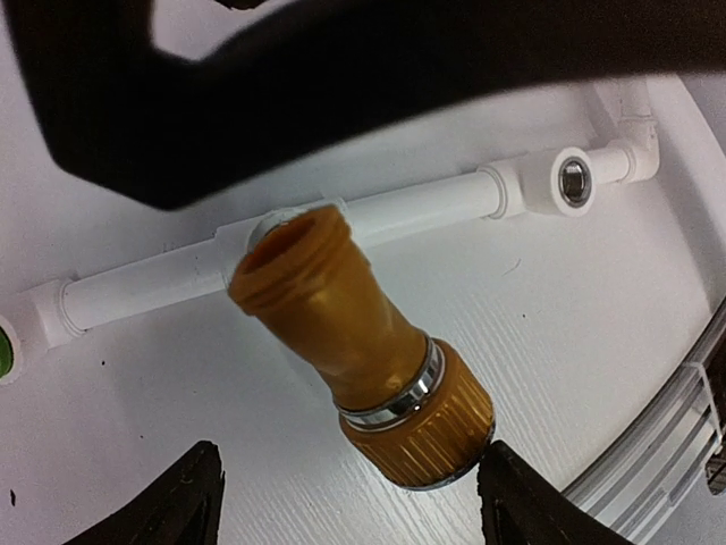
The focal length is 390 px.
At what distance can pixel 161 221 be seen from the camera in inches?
7.78

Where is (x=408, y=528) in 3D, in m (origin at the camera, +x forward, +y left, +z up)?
(0.181, -0.031, -0.148)

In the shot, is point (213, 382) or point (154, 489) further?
point (213, 382)

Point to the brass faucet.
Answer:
(363, 352)

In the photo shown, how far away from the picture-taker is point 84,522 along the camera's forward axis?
0.15m

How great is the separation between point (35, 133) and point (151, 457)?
22.7 cm

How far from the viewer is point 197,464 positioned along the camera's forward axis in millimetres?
79

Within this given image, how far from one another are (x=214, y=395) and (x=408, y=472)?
0.13 metres

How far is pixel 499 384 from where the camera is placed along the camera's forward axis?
206 mm

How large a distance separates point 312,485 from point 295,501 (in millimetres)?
13

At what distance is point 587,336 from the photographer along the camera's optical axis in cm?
22.1

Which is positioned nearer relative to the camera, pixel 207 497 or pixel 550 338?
pixel 207 497

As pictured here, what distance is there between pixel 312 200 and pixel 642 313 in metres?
0.25

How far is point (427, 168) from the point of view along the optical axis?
227 mm

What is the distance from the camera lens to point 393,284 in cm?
20.9

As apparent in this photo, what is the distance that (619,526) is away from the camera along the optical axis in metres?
0.18

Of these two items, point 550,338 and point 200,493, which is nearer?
point 200,493

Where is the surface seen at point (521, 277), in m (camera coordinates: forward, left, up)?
(0.222, -0.103, -0.007)
